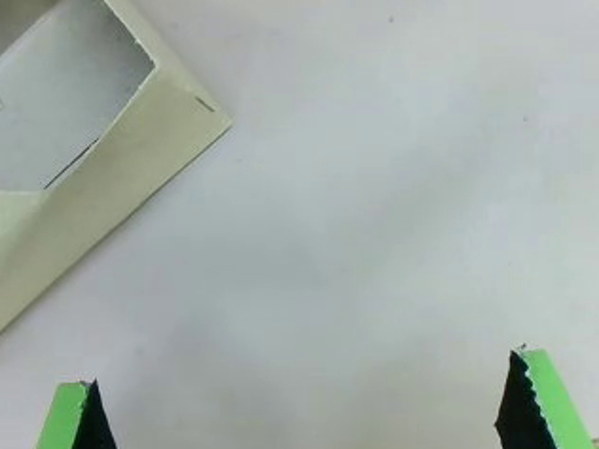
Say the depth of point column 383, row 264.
Roughly 235mm.

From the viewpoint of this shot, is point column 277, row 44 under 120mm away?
Nope.

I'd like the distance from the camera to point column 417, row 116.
The camera is 236mm from point column 417, row 116.

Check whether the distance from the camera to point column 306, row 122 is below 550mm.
Yep.

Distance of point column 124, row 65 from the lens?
That's 246mm.

